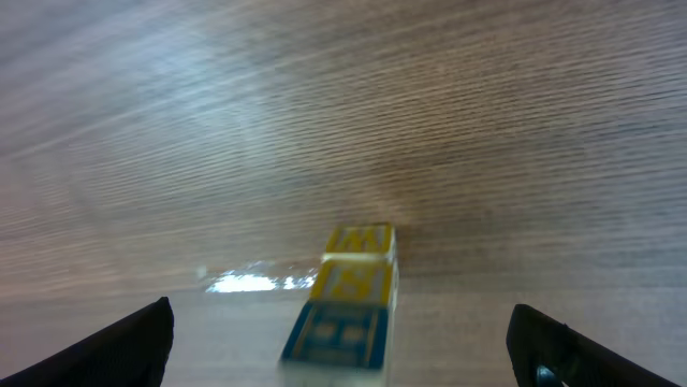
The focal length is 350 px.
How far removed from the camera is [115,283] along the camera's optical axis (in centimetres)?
23.3

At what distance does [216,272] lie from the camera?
8.23 inches

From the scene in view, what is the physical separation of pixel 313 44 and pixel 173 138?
0.091 meters

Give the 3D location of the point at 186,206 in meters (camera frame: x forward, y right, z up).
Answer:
(0.197, -0.088, -0.008)

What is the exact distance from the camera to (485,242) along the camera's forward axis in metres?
0.166

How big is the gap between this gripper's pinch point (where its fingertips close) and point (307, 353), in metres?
0.024

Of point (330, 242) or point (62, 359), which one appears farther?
point (330, 242)

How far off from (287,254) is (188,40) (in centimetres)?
11.8

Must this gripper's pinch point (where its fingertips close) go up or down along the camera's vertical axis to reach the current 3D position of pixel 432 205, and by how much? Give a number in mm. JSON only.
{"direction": "up", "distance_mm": 28}

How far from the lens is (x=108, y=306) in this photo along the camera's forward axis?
0.796 feet

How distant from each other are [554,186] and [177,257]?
20.7 centimetres

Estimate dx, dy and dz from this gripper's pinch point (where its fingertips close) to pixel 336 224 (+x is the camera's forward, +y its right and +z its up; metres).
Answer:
(0.085, -0.002, 0.019)

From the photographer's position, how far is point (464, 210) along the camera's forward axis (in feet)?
0.535

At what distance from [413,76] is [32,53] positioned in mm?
203

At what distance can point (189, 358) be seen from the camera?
0.242 meters

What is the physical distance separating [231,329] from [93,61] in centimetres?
17.2

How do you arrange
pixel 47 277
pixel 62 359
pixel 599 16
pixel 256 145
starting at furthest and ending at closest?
pixel 47 277, pixel 256 145, pixel 599 16, pixel 62 359

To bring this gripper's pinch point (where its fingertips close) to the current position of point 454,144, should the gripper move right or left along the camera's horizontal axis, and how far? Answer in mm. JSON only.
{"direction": "right", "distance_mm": 51}

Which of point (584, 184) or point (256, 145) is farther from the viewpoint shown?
point (256, 145)

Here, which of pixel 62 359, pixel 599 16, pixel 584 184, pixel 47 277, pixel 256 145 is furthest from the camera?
pixel 47 277

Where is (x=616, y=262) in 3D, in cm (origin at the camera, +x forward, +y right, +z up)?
(15.6, 12.5, -3.2)

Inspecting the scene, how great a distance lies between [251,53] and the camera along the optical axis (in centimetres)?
16.1

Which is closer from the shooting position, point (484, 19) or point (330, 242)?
point (484, 19)

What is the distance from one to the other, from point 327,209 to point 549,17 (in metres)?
0.123

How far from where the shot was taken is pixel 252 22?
15.6 cm

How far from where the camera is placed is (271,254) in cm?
19.6

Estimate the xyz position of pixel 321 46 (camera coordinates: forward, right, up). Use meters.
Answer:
(0.152, -0.008, 0.064)
